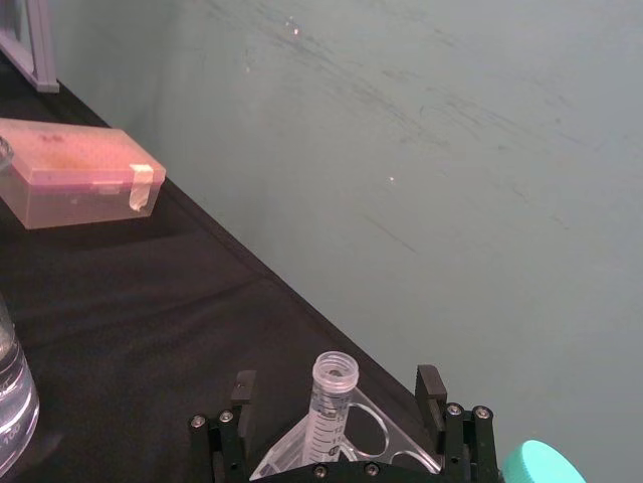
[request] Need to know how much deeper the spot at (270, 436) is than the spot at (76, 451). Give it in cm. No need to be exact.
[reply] Roughly 6 centimeters farther from the camera.
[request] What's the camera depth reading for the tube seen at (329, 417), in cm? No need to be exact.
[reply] Approximately 16 centimeters.
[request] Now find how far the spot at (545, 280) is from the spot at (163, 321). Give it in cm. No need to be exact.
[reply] Approximately 55 centimeters.
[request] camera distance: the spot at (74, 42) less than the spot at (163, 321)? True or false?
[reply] False.
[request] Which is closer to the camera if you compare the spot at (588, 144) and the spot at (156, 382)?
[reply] It's the spot at (156, 382).
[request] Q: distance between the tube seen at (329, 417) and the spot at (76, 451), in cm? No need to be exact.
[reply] About 14 centimeters, straight-line.
